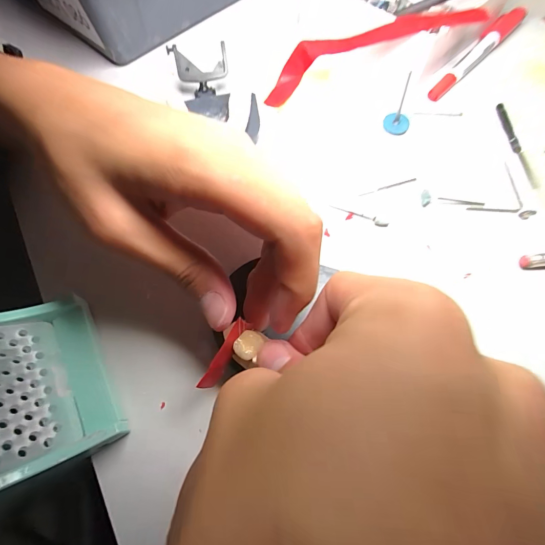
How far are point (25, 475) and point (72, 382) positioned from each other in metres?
0.041

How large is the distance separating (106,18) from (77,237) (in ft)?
0.548

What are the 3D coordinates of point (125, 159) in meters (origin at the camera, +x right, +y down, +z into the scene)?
(-0.054, -0.042, 0.117)

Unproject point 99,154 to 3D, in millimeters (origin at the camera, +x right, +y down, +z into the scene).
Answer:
(-65, -45, 120)

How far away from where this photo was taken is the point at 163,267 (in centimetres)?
13.6

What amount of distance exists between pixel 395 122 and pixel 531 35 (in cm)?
18.5

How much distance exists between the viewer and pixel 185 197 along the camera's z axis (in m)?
0.117

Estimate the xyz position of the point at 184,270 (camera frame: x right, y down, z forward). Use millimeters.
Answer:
(-38, -1, 138)

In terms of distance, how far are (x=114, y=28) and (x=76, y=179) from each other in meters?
0.196

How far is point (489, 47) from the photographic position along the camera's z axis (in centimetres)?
26.7

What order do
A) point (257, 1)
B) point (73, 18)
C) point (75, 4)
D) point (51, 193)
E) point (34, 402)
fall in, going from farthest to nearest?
1. point (257, 1)
2. point (73, 18)
3. point (75, 4)
4. point (51, 193)
5. point (34, 402)

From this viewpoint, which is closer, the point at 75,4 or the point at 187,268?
the point at 187,268

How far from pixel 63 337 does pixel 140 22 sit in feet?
0.796

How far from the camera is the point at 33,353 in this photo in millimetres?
156

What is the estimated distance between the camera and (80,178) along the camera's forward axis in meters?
0.124

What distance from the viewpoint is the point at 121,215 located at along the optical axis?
0.125 meters

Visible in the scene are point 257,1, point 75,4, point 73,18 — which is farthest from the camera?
point 257,1

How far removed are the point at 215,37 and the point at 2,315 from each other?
320 mm

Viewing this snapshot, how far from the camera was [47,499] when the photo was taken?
22.1 cm

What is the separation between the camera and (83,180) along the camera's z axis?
12.4 cm

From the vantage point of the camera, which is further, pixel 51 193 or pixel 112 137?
pixel 51 193

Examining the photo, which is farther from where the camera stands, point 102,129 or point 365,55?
point 365,55

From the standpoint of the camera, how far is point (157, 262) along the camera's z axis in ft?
0.440
